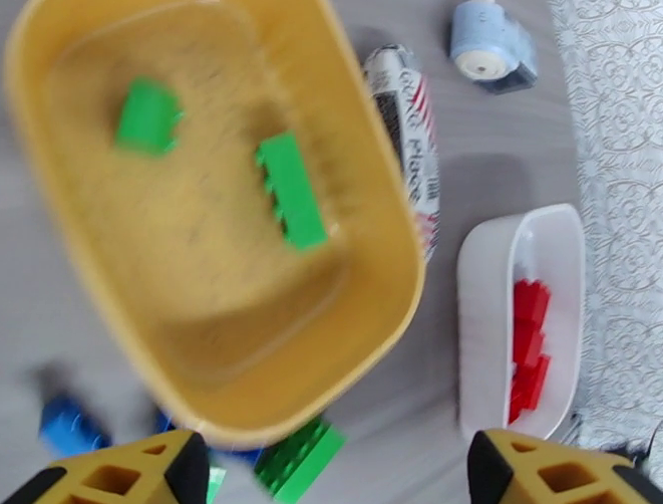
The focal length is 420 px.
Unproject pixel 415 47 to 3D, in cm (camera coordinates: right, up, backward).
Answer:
(7.1, 17.1, -31.9)

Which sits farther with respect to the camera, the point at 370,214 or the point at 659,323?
the point at 659,323

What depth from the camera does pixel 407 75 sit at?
262 millimetres

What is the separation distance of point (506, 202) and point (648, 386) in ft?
1.427

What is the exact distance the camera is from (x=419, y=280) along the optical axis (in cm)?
23.7

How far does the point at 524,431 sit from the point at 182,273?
1.280 feet

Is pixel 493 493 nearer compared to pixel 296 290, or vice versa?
pixel 493 493

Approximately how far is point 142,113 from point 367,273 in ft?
0.535

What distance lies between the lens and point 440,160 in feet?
1.114

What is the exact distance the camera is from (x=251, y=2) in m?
0.212

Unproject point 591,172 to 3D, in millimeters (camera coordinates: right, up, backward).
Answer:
(397, 123, -540)

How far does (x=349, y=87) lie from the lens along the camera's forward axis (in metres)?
0.208

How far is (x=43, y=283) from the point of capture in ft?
0.592

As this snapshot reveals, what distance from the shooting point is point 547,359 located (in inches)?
16.10

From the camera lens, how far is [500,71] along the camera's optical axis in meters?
0.317

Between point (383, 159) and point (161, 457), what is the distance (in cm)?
18.2

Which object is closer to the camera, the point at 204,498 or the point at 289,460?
the point at 204,498
